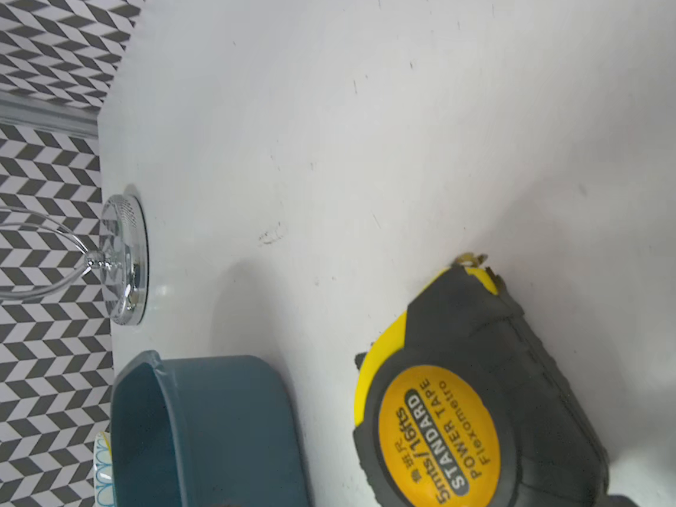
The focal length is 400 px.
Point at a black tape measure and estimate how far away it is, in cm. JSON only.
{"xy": [483, 459], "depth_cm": 10.2}
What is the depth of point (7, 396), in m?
0.546
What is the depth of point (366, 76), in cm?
17.7
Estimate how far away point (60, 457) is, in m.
0.575
